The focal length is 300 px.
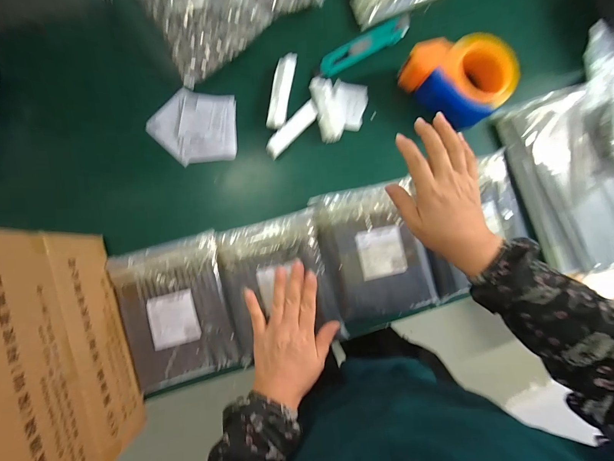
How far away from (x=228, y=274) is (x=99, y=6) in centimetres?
42.5

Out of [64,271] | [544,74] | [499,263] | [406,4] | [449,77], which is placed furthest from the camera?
[544,74]

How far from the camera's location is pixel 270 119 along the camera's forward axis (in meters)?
0.422

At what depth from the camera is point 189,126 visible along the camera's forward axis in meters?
0.432

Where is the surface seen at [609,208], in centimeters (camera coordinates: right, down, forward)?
(44.4, -3.2, 43.0)

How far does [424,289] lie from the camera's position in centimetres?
41.4

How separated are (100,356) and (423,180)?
416 millimetres

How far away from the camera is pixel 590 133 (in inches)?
16.78

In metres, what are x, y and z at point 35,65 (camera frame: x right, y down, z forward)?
(-0.384, -0.233, 0.422)

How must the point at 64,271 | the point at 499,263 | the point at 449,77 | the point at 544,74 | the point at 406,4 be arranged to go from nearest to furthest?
the point at 499,263 → the point at 64,271 → the point at 449,77 → the point at 406,4 → the point at 544,74

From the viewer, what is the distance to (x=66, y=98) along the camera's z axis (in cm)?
46.1

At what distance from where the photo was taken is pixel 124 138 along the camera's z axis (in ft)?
1.735

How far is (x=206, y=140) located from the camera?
43.4cm

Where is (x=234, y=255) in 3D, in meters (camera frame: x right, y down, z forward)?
(-0.099, 0.035, 0.407)

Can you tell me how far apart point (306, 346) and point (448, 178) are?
24.1cm

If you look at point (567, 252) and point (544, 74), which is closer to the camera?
point (567, 252)

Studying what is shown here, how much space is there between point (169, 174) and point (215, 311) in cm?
31.9

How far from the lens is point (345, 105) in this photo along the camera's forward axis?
445 millimetres

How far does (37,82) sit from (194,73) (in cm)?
23.1

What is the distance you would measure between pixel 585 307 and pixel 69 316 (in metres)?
0.496

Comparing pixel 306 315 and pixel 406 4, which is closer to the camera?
pixel 306 315

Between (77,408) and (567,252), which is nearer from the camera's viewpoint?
(77,408)

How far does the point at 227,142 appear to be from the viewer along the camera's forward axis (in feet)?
1.429
